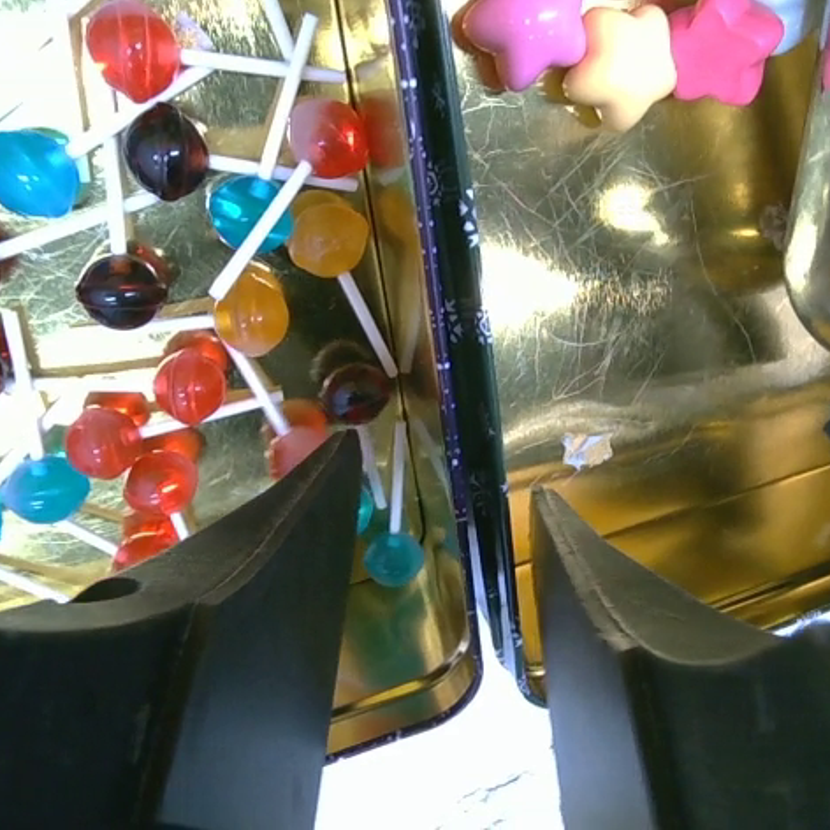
lateral delta fingertips to the blue candy near column 30, row 174
A. 6.8 cm left
B. 6.8 cm right
A
Forward gap along the gripper's axis between gripper tips and the blue candy near column 30, row 174? Use centimetres.
2.3 cm
